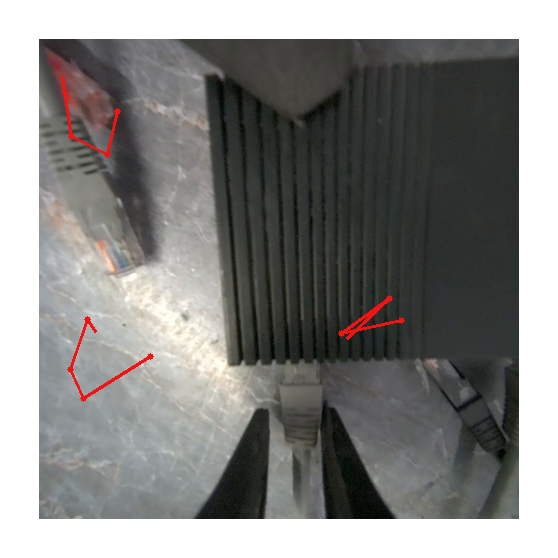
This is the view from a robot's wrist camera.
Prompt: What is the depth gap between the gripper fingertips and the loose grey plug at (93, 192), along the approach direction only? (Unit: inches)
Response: around 0.8in

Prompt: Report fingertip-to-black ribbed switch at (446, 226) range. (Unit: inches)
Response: around 3.0in

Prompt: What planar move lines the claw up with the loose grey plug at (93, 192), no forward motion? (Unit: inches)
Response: left by 2.3in; up by 2.8in

